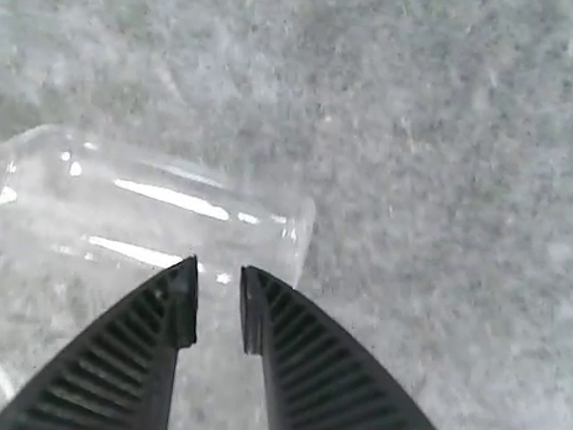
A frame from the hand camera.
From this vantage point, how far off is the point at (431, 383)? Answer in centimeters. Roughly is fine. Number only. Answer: 23
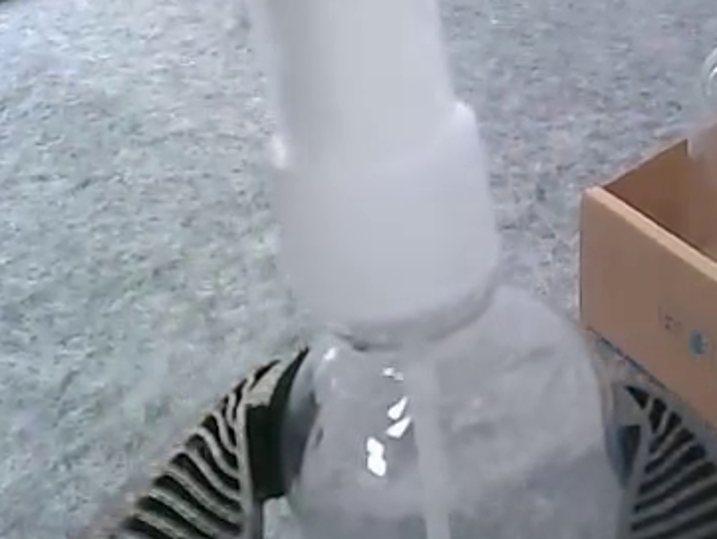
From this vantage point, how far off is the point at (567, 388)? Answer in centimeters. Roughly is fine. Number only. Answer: 11
